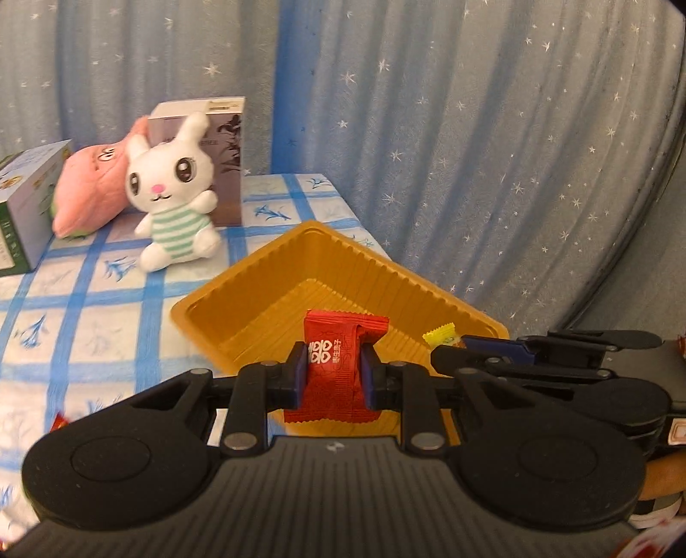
**Question:** Quick one: depth of the pink plush near [94, 189], in meters? Answer in JSON.
**Answer:** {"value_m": 0.368}

**Question:** If I'm looking through this camera, how far away is the yellow candy near [442, 335], in meters? Answer in JSON.
**Answer:** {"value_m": 0.204}

**Question:** how far away is the white plush rabbit near [172, 193] from the camera in this shot
[meters] Answer in JSON.
**Answer:** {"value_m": 0.340}

**Question:** the camera and the blue checked tablecloth near [86, 335] less than 0.64 m apart? Answer in JSON.
**Answer:** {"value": true}

**Question:** camera to the red snack packet near [339, 365] longer than camera to the ribbed orange tray near [266, 283]? Answer in JSON.
**Answer:** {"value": false}

**Question:** What's the as-the-crow-flies distance from the yellow candy near [442, 335] to the blue checked tablecloth near [86, 335], in meters? Answer in JSON.
**Answer:** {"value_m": 0.374}

